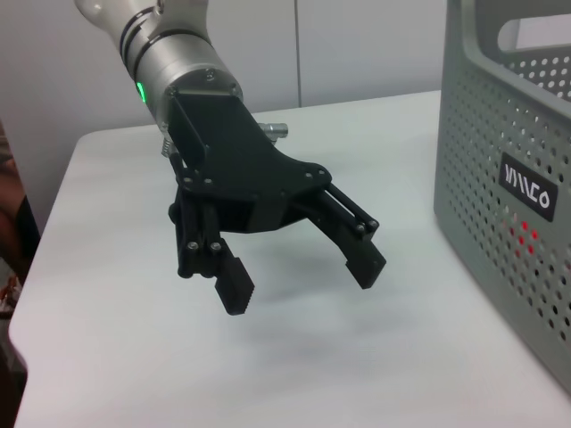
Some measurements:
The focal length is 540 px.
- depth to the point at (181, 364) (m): 0.348
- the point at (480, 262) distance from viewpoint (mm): 386
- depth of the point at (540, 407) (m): 0.305
